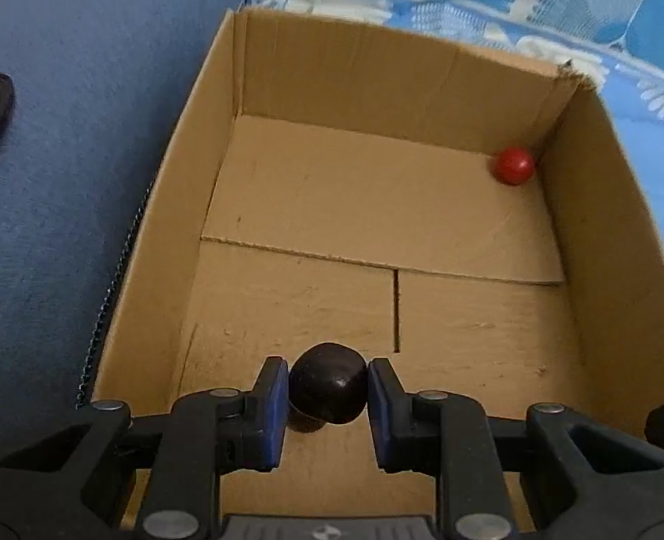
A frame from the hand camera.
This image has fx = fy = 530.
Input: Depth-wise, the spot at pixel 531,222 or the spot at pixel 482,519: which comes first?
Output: The spot at pixel 482,519
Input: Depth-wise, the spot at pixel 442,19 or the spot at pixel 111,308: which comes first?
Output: The spot at pixel 111,308
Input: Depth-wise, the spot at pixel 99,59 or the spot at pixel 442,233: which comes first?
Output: The spot at pixel 99,59
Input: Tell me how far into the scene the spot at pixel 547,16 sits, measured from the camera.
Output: 587 mm
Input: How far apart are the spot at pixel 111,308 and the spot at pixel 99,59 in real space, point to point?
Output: 153 mm
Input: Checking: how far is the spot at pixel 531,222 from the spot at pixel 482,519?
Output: 377 mm
